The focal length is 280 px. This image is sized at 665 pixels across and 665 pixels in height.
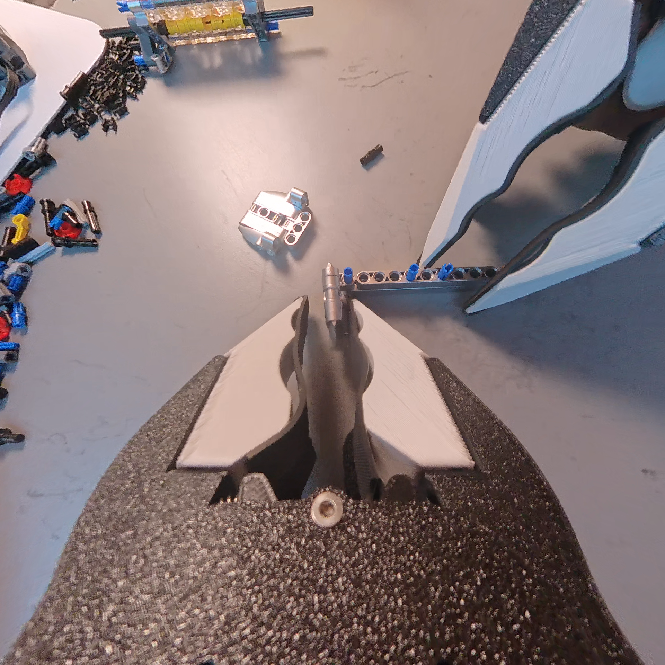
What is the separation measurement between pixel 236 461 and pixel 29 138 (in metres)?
0.286

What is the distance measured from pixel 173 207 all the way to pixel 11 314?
112mm

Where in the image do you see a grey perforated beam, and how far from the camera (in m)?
[403, 278], 0.147 m

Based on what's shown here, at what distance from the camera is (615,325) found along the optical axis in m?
0.146

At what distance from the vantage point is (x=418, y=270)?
0.140 m

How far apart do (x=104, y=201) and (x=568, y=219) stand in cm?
26.0

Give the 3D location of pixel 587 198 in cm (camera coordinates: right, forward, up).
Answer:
(15.0, 16.4, 7.9)

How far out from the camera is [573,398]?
13.9 centimetres

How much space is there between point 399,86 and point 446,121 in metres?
0.043

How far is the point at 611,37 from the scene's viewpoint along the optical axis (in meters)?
0.085

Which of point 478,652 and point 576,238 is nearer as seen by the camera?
point 478,652

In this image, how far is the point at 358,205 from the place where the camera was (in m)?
0.173

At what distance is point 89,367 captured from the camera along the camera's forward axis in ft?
0.525

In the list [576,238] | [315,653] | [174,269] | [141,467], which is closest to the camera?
[315,653]

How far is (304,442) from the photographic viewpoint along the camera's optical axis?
0.142 m

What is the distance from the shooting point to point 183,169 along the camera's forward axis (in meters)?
0.188

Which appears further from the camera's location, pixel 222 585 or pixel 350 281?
pixel 350 281

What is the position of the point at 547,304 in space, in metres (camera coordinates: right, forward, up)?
(0.117, 0.151, 0.015)
